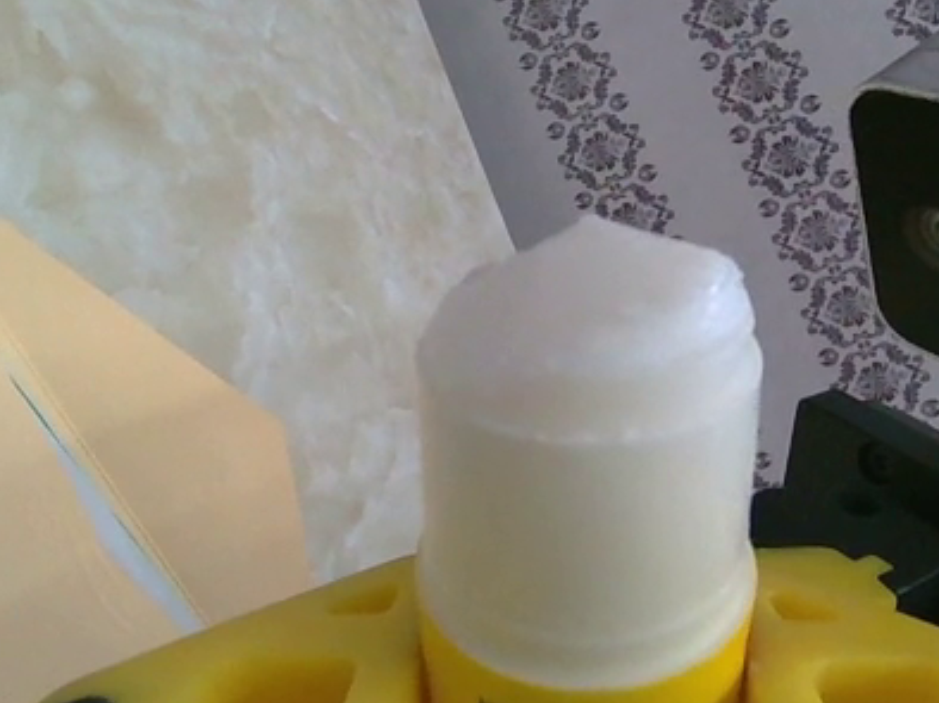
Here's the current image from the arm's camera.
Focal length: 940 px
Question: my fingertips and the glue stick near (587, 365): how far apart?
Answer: The glue stick near (587, 365) is 0.049 metres away.

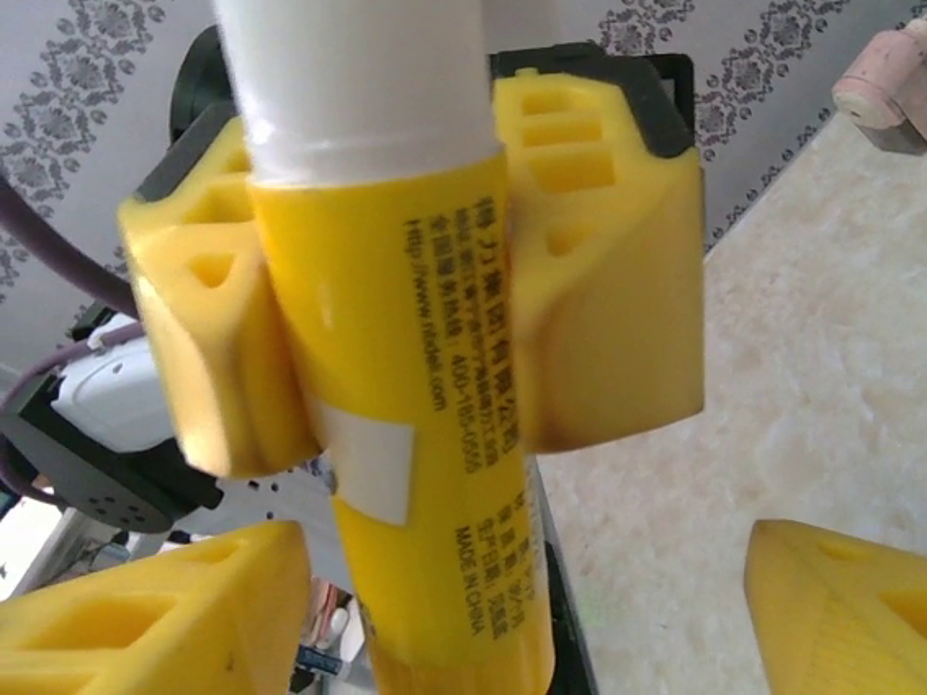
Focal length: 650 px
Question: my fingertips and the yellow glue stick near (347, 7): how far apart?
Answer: The yellow glue stick near (347, 7) is 0.074 metres away.

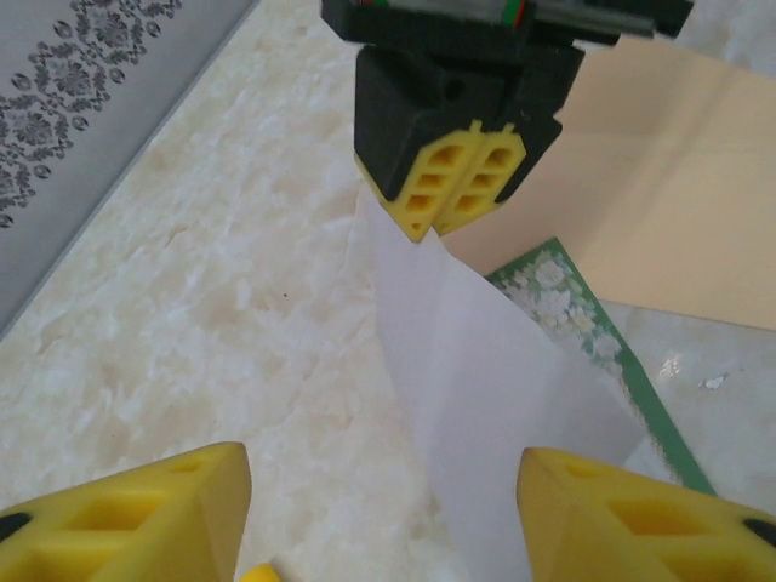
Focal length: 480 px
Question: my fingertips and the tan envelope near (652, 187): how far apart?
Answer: The tan envelope near (652, 187) is 0.262 metres away.

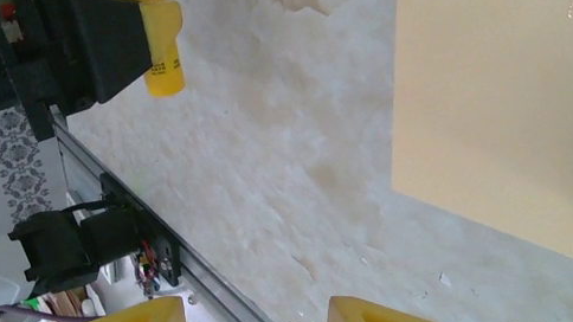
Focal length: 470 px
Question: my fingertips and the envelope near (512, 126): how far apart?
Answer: The envelope near (512, 126) is 0.151 metres away.

